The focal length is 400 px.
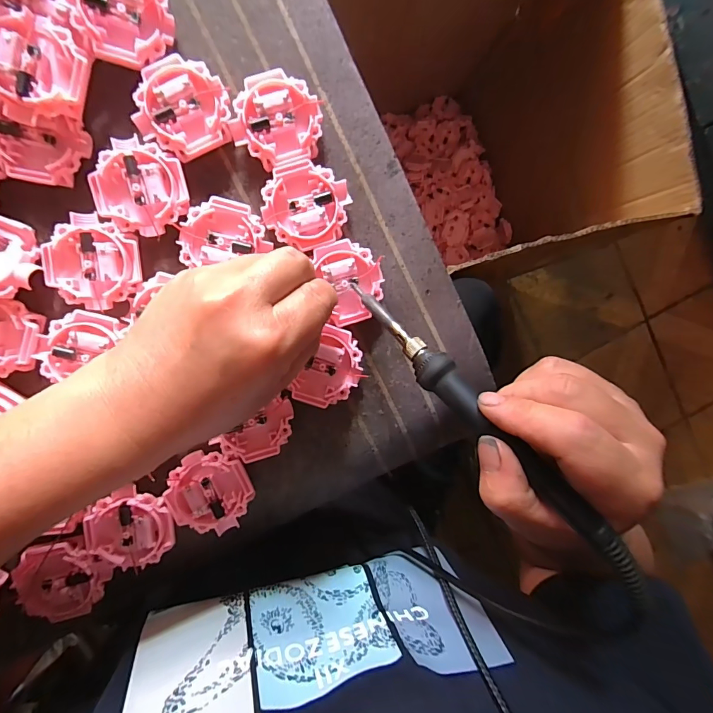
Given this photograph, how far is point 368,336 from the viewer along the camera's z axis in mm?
273

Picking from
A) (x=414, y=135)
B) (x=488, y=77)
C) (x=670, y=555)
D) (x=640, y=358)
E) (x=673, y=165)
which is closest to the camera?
(x=673, y=165)

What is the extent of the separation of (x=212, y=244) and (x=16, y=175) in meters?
0.115

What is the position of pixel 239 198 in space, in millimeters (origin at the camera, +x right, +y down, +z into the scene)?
(-76, -102, 257)

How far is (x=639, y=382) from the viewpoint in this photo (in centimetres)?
104.1

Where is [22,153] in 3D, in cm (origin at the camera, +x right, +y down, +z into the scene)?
(-19.3, -11.7, 23.0)

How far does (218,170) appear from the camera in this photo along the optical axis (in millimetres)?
253

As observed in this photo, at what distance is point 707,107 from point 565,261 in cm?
41.2

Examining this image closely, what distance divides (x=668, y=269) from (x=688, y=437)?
48.1 centimetres

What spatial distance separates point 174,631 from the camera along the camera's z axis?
246mm

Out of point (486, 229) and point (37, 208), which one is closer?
point (37, 208)

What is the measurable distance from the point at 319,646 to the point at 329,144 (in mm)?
310

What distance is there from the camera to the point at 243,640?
0.766 ft

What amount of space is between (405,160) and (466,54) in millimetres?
201

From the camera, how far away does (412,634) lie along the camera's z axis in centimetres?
23.3

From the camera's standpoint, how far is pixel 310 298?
194mm

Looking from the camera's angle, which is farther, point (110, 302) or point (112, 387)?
point (110, 302)

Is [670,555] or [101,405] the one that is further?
[670,555]

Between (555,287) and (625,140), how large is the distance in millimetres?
494

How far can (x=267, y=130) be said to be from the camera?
24.3cm

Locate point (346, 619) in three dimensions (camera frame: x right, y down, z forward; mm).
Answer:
(-6, 167, 252)

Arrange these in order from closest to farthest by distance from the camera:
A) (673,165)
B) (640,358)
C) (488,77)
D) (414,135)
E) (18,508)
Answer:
(18,508), (673,165), (488,77), (414,135), (640,358)

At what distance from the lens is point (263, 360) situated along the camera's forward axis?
0.173 m
